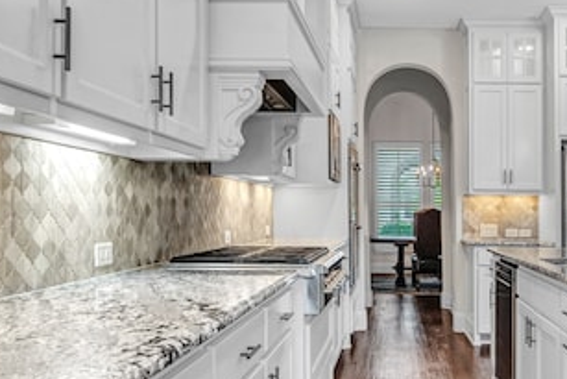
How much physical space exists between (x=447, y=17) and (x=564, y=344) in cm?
415

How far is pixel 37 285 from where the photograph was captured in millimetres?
1988

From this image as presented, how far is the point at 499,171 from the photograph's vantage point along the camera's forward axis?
5757 millimetres

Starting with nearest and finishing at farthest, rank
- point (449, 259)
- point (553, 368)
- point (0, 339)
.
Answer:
point (0, 339) → point (553, 368) → point (449, 259)

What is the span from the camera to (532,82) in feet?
18.9

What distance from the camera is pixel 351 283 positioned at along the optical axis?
18.8 feet

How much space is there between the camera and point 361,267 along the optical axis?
6740mm

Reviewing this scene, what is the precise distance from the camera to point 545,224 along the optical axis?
5784 mm

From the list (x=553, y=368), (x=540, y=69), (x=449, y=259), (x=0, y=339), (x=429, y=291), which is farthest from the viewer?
(x=429, y=291)

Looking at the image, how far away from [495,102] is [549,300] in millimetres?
3486

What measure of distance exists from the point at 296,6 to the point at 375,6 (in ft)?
10.4

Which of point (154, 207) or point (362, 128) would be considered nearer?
point (154, 207)

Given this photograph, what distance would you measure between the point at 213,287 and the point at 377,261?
30.9 ft

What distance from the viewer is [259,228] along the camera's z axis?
4.76 meters

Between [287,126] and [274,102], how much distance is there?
36 centimetres

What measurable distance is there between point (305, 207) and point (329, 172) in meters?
0.79

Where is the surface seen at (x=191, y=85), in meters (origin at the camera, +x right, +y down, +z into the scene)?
(-0.31, -0.36, 2.40)

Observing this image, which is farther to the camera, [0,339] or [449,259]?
[449,259]

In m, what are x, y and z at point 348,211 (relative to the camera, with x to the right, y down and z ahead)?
(0.55, 0.19, 5.36)

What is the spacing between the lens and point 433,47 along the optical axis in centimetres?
628

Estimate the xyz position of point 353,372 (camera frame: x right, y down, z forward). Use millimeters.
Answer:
(510, 1316, 4599)

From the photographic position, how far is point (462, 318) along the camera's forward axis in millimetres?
6053

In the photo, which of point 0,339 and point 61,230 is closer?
point 0,339
